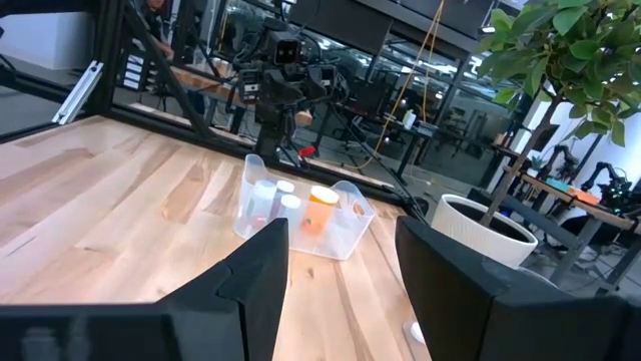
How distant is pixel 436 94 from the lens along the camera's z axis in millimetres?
4314

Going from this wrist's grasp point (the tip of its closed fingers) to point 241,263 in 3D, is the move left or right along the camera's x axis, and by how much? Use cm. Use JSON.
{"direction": "left", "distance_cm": 2.8}

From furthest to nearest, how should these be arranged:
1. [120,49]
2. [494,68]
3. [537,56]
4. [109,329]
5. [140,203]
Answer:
1. [120,49]
2. [140,203]
3. [494,68]
4. [537,56]
5. [109,329]

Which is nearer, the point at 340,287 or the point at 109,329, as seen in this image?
the point at 109,329

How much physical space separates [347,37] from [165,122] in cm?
461.8

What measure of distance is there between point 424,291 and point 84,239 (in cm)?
37.1

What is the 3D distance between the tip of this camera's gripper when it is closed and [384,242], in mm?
505

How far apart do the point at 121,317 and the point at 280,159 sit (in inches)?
29.20

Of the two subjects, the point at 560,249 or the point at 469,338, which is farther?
the point at 560,249

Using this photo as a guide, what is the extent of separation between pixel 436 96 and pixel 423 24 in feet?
3.88

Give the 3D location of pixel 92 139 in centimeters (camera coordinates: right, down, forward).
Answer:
(-39.2, -7.1, 55.8)

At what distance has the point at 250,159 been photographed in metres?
0.51

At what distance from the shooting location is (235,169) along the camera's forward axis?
2.177 feet

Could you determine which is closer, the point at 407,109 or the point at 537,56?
the point at 537,56

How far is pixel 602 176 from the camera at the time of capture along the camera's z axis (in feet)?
9.88

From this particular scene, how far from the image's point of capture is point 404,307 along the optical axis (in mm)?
425

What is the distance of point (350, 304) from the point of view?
392 mm

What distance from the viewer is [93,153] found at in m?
0.51

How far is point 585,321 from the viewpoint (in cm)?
4.2

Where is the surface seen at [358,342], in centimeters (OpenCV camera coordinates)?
(4.0, 16.8, 33.8)

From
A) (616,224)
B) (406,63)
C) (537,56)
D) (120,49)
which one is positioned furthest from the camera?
(406,63)

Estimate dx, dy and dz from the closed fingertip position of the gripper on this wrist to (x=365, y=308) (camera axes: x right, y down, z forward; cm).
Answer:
(4.5, 13.6, 28.7)

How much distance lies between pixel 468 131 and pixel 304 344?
14.995 ft

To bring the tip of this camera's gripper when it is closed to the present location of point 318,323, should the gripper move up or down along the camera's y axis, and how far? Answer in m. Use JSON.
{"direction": "down", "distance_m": 0.132}

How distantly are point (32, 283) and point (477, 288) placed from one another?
347 millimetres

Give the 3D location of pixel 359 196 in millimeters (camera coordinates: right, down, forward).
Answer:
(66, 25, 549)

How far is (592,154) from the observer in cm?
335.8
